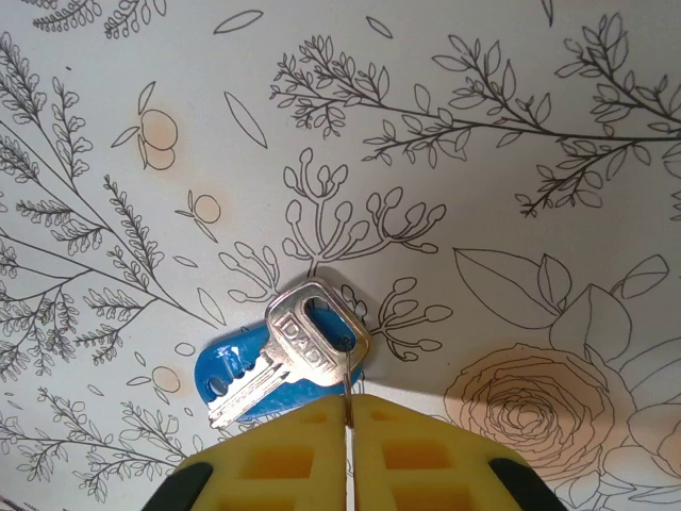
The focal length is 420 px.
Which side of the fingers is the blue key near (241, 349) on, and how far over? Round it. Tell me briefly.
Maybe 3 centimetres to the left.

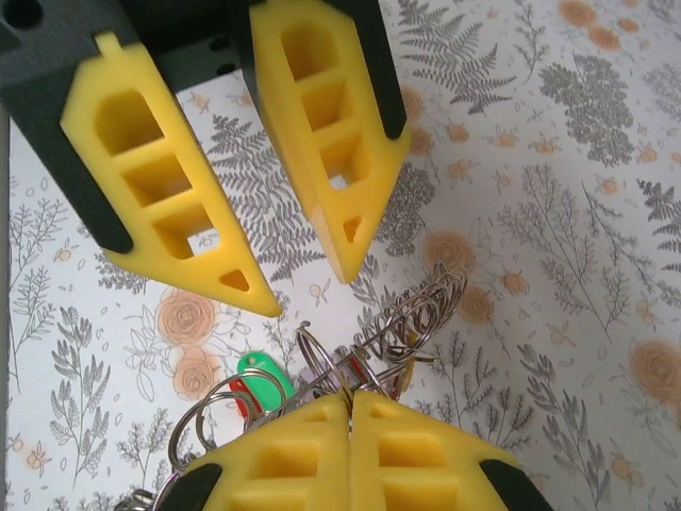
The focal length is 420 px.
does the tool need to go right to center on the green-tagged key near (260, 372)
nope

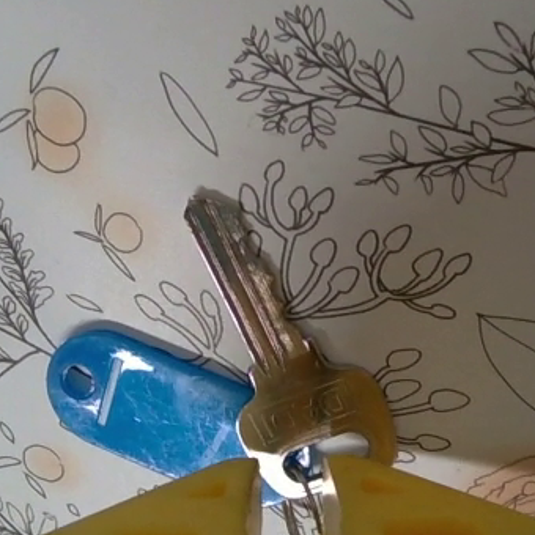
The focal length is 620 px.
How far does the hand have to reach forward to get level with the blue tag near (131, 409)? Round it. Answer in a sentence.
The blue tag near (131, 409) is 2 centimetres ahead.

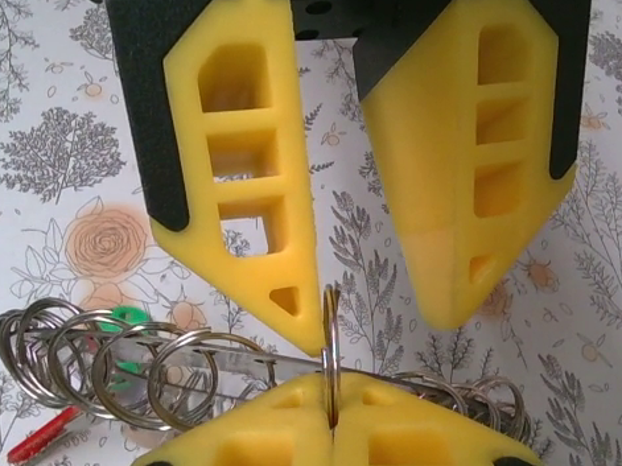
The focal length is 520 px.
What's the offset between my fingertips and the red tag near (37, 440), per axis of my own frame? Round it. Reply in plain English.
12 centimetres to the left, 10 centimetres down and 8 centimetres forward in the gripper frame.

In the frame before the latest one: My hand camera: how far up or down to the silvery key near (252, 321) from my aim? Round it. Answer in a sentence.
You need 2 centimetres up.

